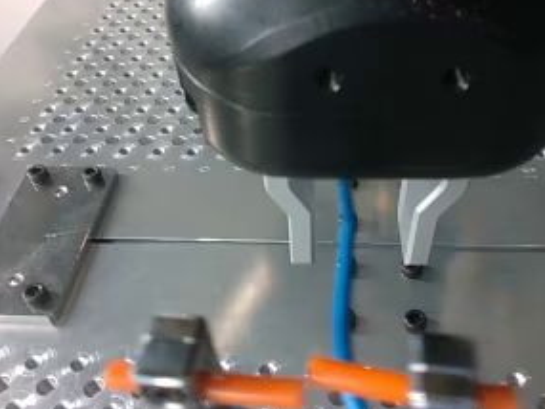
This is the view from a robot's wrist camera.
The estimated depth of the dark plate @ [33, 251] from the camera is 294 millimeters.
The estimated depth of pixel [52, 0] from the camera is 499 millimeters.
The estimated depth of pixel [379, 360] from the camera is 237 millimeters.
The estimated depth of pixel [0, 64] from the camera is 434 millimeters.
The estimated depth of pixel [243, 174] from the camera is 327 millimeters.
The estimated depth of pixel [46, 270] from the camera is 284 millimeters.
